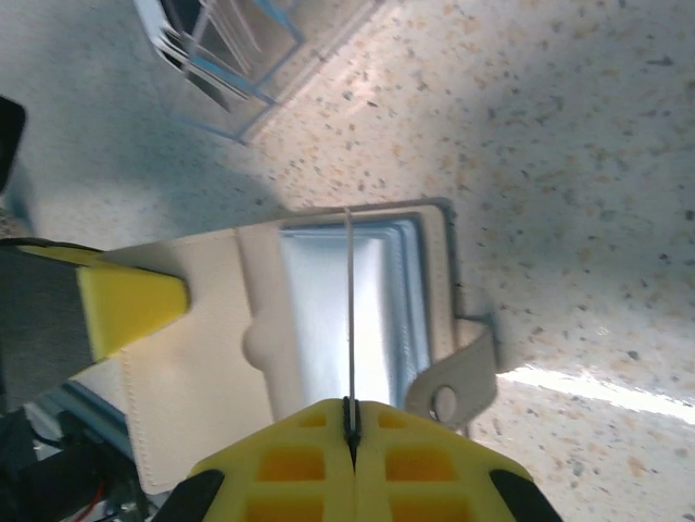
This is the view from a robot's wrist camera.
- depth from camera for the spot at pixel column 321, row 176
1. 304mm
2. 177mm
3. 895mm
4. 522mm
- 2
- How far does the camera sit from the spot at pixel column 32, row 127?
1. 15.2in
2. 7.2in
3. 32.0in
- 1
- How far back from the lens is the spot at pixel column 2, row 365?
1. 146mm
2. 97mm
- 1
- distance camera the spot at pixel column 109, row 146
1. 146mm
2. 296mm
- 2
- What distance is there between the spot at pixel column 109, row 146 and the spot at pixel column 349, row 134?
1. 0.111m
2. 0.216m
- 2
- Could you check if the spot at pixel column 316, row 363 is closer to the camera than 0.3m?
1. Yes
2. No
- 1
